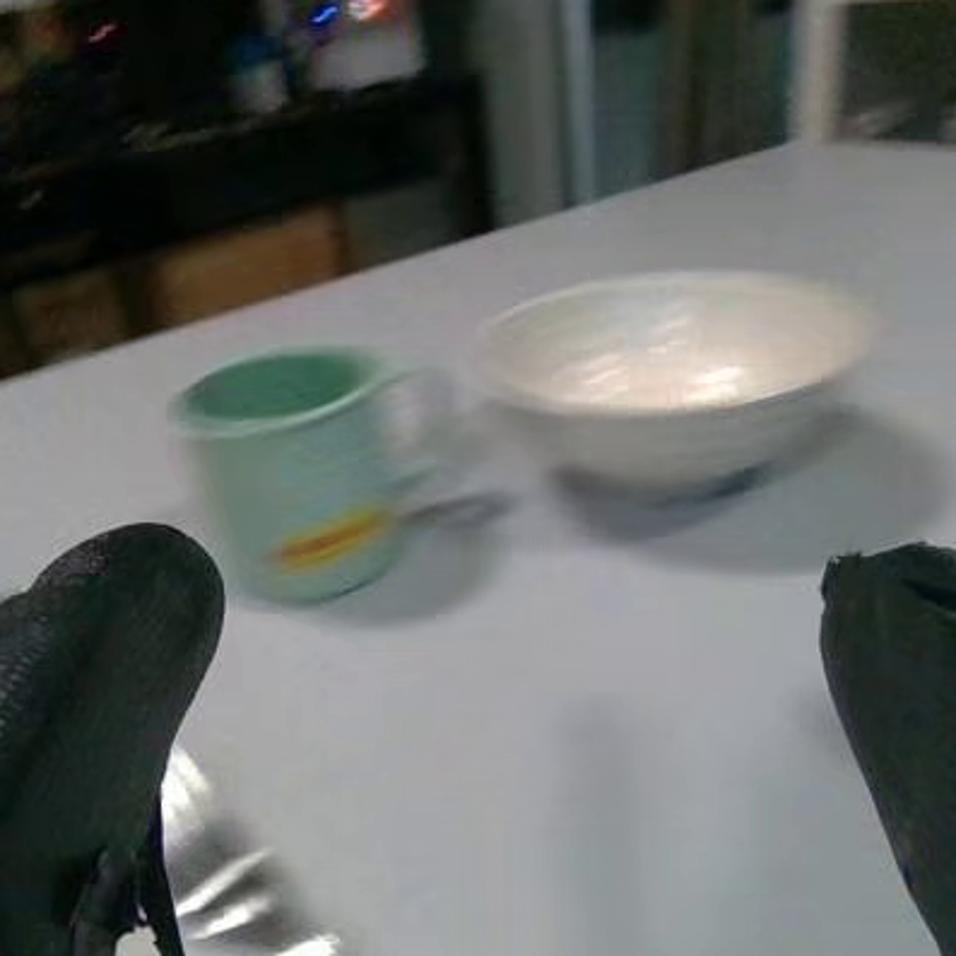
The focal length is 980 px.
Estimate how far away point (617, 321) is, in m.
0.457
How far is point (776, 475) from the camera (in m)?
0.406
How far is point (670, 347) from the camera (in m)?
0.454
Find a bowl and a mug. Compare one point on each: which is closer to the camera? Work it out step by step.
Bowl: at (677, 374), depth: about 45.0 cm
Mug: at (297, 468), depth: about 33.8 cm
Comparison: 33.8 < 45.0
Closer: mug
